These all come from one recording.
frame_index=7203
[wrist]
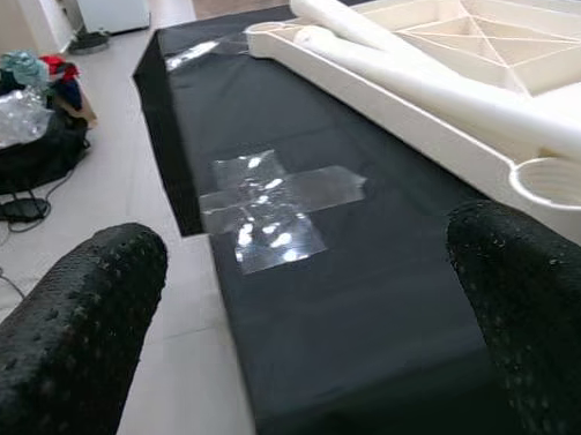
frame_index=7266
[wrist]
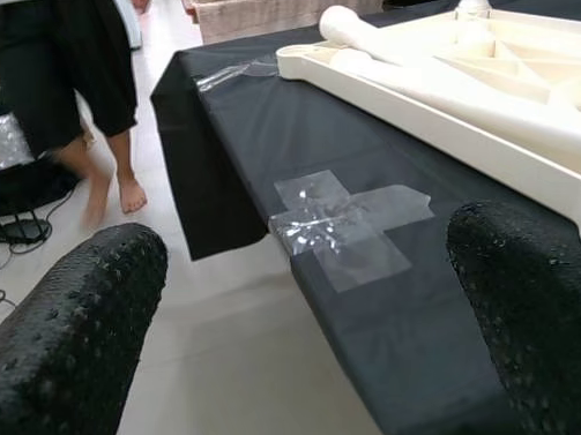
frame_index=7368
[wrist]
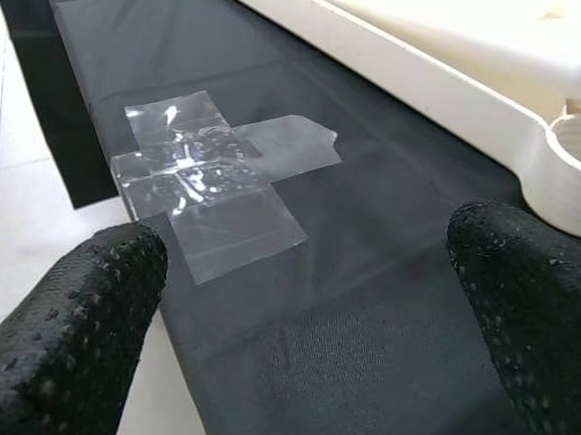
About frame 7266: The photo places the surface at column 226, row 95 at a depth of 62 cm.
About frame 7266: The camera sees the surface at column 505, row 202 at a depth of 36 cm.
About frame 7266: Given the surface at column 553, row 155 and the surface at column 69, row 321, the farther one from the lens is the surface at column 553, row 155.
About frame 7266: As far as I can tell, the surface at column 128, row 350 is 8 cm from the camera.
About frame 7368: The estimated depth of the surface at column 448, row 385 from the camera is 17 cm.
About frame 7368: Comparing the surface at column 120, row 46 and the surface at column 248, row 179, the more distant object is the surface at column 120, row 46.
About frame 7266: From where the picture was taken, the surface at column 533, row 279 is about 8 cm away.
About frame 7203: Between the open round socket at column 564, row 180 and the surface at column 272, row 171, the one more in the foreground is the open round socket at column 564, row 180.
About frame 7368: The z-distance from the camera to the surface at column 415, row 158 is 26 cm.
